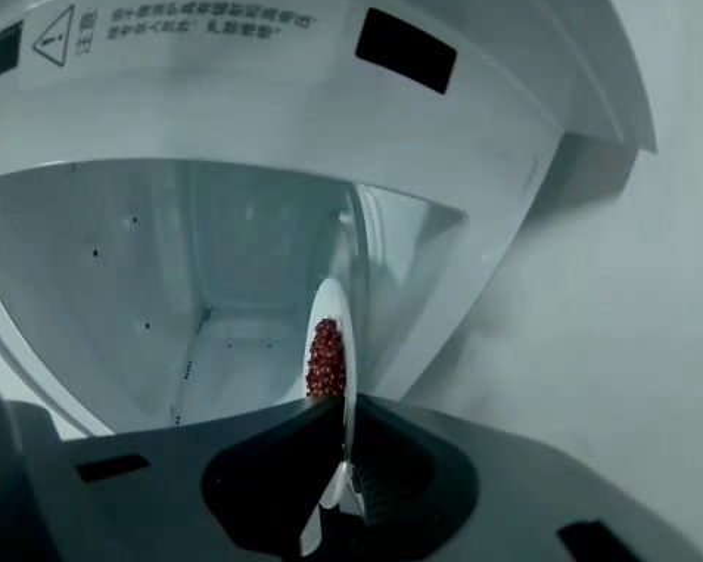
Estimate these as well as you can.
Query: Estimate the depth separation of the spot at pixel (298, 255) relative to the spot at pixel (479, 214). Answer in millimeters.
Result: 273 millimeters
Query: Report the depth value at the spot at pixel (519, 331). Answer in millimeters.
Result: 88 millimeters
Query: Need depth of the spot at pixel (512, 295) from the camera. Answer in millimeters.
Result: 92 millimeters
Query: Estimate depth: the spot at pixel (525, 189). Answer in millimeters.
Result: 62 millimeters
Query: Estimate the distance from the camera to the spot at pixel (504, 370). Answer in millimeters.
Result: 91 millimeters
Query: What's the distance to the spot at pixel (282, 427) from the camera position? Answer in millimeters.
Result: 67 millimeters
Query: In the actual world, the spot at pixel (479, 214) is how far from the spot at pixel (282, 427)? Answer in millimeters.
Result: 98 millimeters
